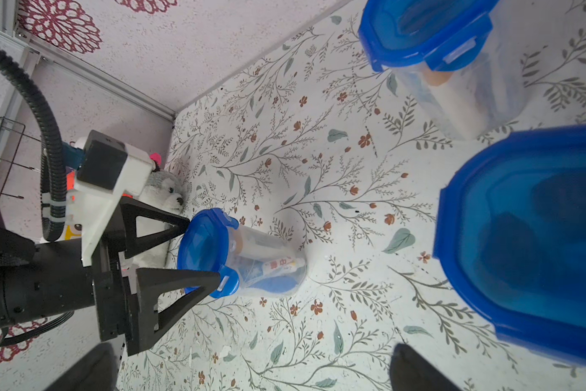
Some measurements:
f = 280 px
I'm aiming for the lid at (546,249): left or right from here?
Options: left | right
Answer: right
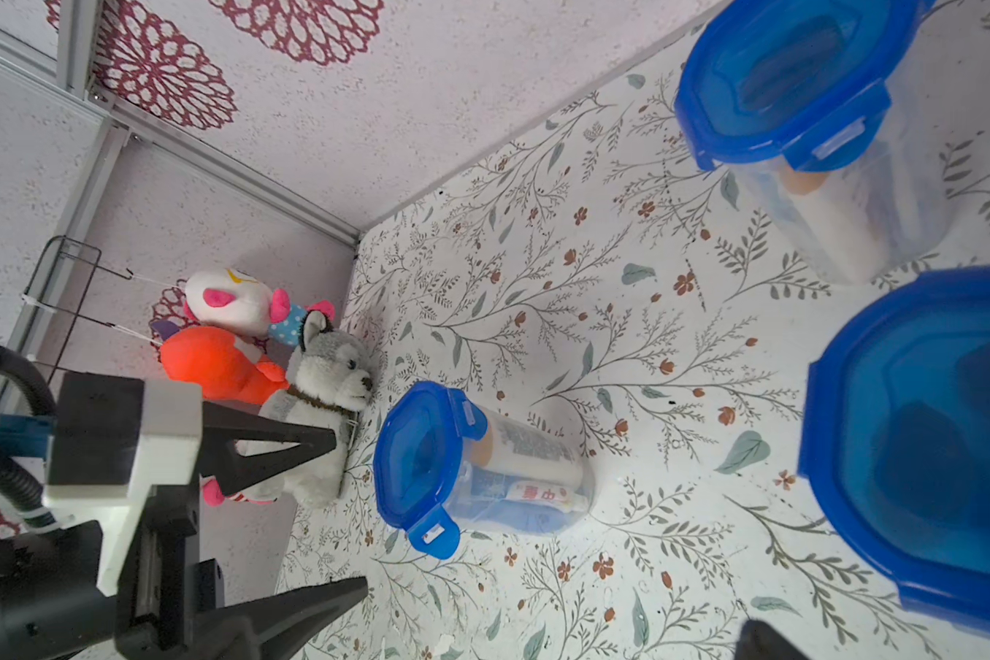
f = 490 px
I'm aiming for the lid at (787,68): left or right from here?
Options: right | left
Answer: right
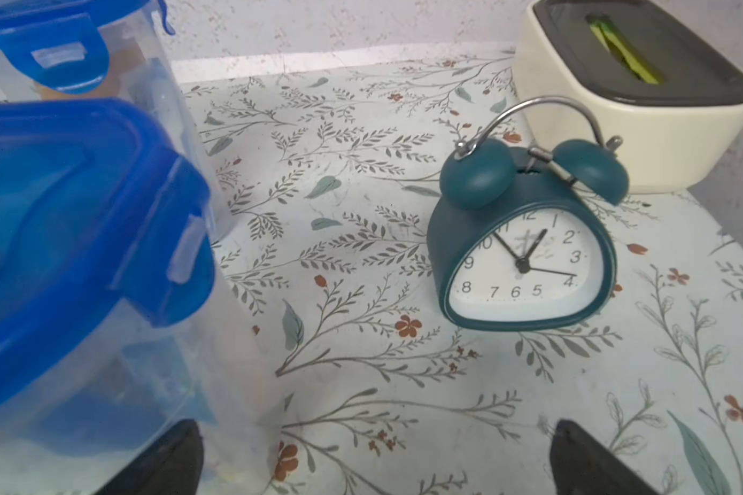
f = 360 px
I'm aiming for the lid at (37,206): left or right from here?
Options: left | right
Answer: left
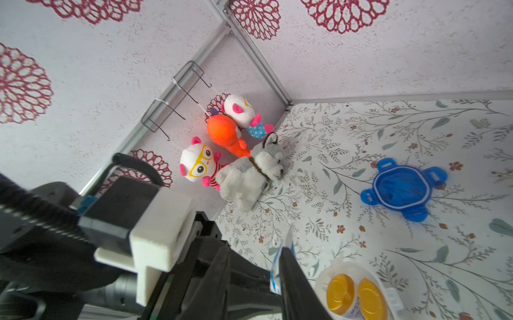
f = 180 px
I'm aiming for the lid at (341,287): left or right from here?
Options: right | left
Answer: right
